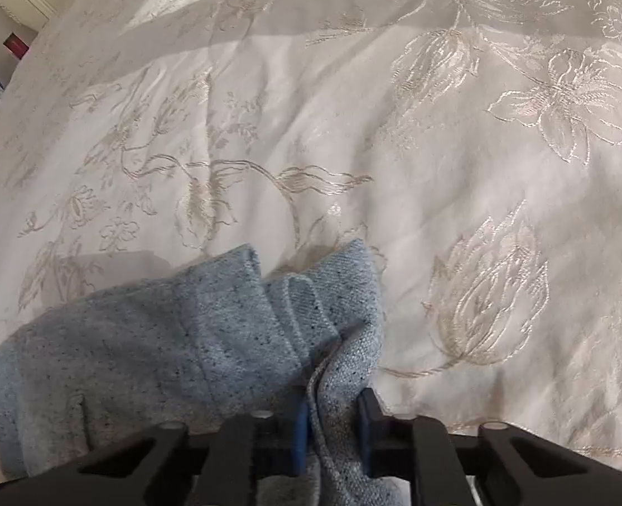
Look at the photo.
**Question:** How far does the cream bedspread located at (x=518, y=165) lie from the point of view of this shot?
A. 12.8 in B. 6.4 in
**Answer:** B. 6.4 in

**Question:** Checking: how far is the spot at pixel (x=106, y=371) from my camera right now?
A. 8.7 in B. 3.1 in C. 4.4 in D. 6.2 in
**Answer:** D. 6.2 in

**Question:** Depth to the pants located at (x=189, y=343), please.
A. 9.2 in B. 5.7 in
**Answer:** B. 5.7 in

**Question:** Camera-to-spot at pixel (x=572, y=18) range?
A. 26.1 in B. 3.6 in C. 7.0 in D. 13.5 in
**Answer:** C. 7.0 in

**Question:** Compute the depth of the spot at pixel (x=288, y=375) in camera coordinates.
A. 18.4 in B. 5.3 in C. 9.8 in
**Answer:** B. 5.3 in

